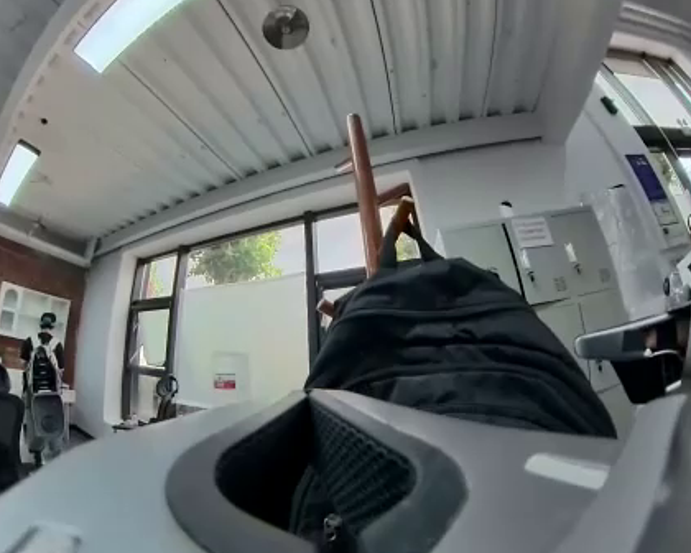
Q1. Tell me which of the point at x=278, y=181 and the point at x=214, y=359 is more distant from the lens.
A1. The point at x=278, y=181

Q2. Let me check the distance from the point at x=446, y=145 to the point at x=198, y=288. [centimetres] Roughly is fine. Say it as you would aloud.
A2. Two hundred eighty-eight centimetres

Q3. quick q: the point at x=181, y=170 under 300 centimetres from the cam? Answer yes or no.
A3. Yes

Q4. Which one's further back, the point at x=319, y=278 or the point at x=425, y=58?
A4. The point at x=319, y=278

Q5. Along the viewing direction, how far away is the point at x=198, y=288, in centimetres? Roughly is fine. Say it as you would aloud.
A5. Two hundred fifty-three centimetres

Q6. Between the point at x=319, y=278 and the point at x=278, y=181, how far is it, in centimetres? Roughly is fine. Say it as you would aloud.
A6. Ninety-six centimetres

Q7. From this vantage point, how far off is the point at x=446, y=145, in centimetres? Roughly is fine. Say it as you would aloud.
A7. One hundred eighty-four centimetres

